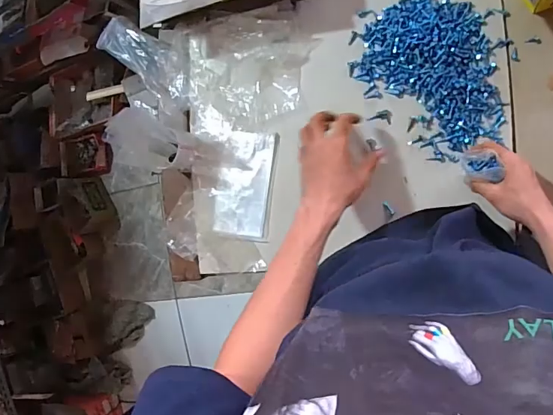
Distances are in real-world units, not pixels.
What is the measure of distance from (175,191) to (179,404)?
429 millimetres

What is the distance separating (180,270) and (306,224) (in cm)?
29.5

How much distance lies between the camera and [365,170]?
0.568m

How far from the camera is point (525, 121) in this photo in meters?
0.571

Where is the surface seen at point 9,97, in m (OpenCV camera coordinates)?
(-1.026, -0.456, 1.506)

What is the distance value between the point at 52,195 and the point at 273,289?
1415 mm

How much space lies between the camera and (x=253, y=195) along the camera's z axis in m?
0.683

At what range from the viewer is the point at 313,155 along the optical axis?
21.81 inches

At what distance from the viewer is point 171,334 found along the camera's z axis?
1611mm

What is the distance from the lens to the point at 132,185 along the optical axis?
62.50 inches

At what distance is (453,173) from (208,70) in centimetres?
38.7

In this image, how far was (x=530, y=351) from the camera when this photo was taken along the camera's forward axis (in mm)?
248

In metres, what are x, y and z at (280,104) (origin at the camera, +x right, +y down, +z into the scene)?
(0.002, -0.148, 0.658)

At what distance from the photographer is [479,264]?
0.312 m

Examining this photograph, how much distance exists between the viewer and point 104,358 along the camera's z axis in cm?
169.9

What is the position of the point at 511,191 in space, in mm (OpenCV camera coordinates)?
(270, -26, 490)
